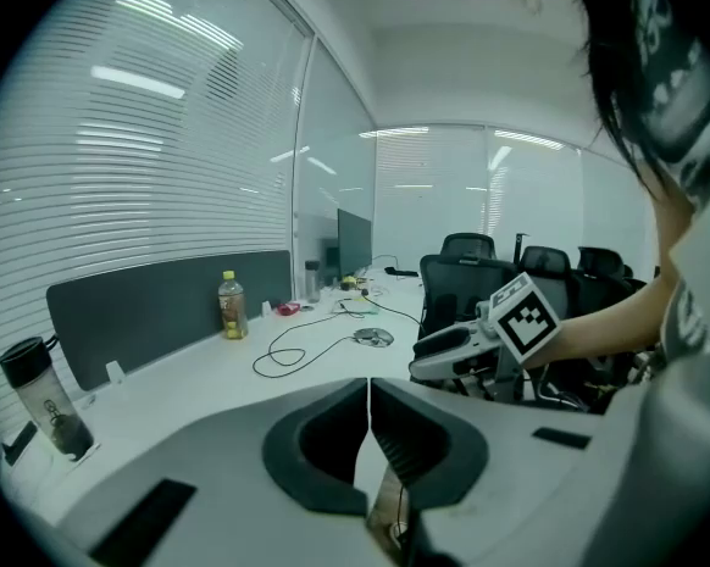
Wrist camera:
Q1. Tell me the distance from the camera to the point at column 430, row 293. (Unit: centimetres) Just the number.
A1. 107.1

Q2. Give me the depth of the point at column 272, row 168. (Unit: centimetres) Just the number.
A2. 68.4

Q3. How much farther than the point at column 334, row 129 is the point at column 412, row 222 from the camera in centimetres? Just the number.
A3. 79.1

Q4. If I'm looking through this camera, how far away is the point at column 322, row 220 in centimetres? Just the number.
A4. 108.2

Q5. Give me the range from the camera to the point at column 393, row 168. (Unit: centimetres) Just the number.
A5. 180.2

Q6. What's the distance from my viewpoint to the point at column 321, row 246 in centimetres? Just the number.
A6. 110.7

